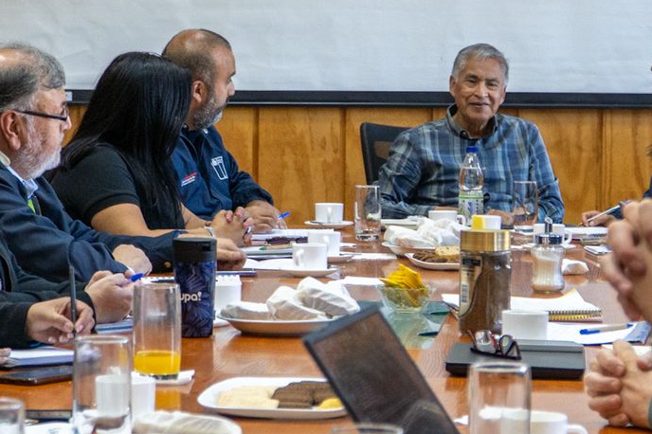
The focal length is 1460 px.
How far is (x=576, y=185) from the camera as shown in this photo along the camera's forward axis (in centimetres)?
593

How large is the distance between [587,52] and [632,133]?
0.38 m

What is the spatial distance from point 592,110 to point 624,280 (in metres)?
4.50

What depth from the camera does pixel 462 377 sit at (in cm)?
220

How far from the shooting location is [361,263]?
150 inches

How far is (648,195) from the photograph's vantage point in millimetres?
4617

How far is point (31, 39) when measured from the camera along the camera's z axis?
5775 mm

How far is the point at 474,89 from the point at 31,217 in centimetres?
242

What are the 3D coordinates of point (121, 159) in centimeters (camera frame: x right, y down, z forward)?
(-58, -16, 427)

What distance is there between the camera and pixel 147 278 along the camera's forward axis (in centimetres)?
331

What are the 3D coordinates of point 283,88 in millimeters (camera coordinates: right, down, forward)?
(-165, -512, 5880)

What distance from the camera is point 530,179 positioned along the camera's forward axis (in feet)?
18.3

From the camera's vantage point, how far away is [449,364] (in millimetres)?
2227

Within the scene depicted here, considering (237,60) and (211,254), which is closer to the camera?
(211,254)

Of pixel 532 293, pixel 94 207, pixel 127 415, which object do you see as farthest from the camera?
pixel 94 207

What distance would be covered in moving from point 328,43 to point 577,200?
120cm

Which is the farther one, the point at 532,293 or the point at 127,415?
the point at 532,293

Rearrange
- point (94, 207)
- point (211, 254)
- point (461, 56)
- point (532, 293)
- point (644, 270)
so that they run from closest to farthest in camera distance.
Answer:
point (644, 270) < point (211, 254) < point (532, 293) < point (94, 207) < point (461, 56)

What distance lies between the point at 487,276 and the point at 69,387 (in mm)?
744

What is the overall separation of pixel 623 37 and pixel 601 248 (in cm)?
184

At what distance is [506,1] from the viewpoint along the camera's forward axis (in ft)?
19.2

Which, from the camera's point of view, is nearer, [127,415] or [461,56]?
[127,415]

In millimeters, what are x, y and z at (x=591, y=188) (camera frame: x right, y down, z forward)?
(1088, -119, 5927)
